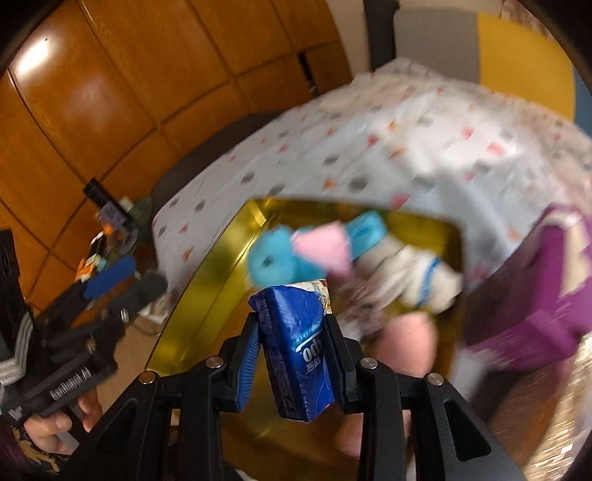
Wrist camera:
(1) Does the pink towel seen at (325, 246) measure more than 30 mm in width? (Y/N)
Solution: Y
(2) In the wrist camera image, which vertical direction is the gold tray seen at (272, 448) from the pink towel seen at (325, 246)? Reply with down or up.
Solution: down
